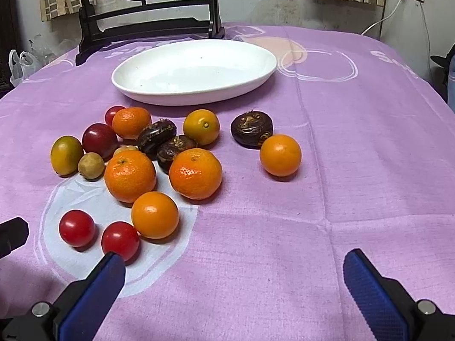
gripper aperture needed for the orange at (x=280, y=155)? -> 1.5 inches
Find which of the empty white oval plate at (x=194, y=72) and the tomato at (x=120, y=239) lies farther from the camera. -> The empty white oval plate
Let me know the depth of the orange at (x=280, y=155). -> 8.7 inches
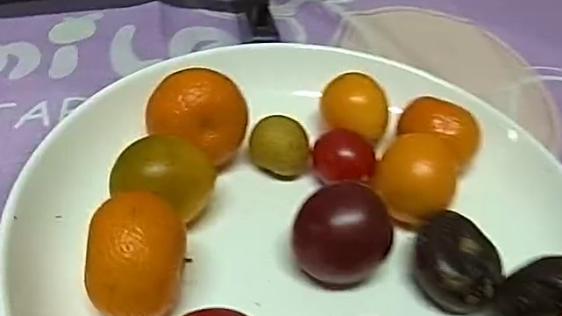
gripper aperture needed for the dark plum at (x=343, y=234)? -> 1.6 inches
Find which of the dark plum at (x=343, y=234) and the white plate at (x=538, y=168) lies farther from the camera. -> The white plate
